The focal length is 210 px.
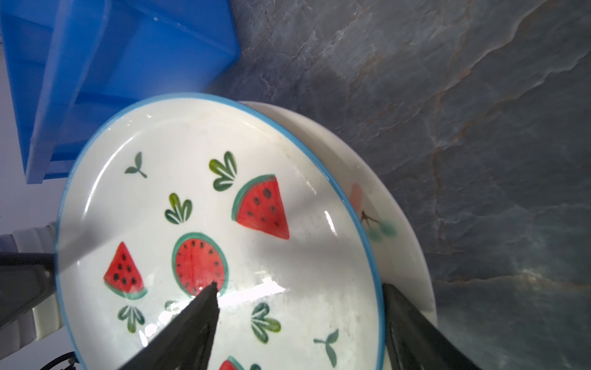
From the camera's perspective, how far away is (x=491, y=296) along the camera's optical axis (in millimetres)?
95

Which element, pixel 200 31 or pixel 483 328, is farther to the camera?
pixel 200 31

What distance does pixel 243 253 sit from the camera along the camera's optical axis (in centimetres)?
11.8

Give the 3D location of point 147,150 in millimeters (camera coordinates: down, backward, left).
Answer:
(-16, -126, 92)

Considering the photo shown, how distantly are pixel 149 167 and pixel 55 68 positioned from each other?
6.9 centimetres

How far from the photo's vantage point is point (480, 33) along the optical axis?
0.294 feet

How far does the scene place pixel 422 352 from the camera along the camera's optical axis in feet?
0.210

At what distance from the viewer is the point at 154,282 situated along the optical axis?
0.454ft

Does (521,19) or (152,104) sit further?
(152,104)

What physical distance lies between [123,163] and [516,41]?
0.209 metres

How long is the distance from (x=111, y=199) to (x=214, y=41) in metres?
0.122

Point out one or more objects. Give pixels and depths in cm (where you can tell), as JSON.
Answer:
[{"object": "watermelon plate", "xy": [208, 198], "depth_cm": 12.1}, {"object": "cream plate", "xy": [383, 208]}]

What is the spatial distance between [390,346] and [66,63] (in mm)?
211

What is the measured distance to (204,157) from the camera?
0.116 m

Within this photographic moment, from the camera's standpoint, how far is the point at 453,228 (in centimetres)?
10.1

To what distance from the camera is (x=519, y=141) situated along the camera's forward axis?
86 mm

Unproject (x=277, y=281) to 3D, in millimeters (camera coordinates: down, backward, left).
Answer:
(52, -112, 12)

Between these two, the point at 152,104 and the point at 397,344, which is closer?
the point at 397,344
